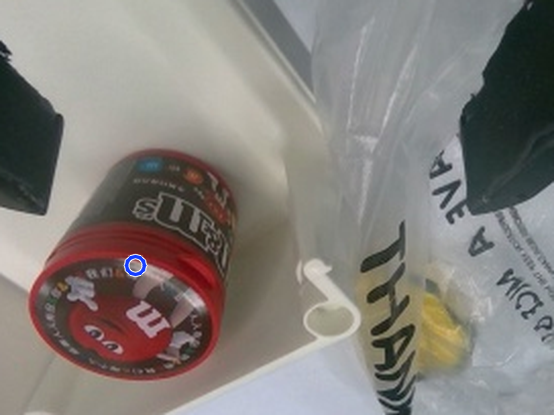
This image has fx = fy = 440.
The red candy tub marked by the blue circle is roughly 5.6 cm across.
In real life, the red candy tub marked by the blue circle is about 9.1 cm long.
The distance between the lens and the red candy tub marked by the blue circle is 13.8 cm.
